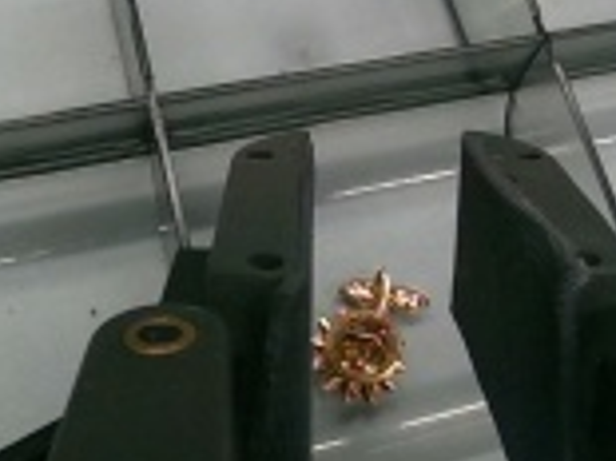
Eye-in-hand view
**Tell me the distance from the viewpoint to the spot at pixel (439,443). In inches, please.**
About 5.2 in

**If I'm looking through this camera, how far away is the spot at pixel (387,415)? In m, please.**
About 0.131 m

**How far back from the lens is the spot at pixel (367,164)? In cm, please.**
About 14.3 cm

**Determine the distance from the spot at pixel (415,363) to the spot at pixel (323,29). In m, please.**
About 0.060 m

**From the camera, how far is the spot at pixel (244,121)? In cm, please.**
About 13.5 cm

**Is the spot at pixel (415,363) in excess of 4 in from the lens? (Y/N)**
Y

